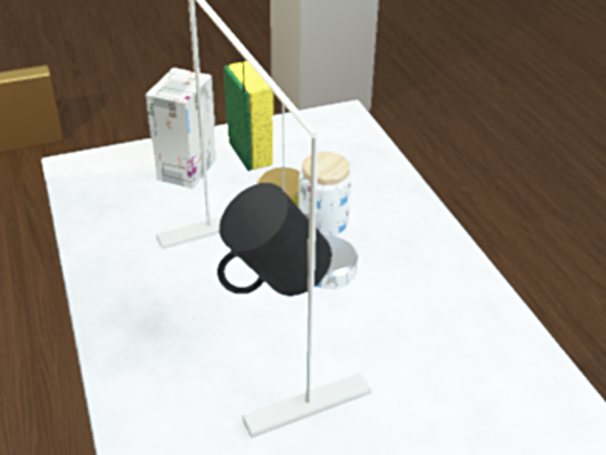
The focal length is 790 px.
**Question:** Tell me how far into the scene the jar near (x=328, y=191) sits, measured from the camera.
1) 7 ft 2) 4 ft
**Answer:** 2

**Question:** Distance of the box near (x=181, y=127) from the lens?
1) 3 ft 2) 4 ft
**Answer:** 2

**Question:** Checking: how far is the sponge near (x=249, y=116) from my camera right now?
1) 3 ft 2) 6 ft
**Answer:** 1

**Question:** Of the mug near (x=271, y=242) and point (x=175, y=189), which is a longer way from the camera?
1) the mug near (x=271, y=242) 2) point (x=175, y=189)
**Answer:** 2

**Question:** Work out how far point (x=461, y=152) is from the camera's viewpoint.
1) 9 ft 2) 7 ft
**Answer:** 1

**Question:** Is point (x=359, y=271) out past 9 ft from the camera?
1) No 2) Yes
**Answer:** 1

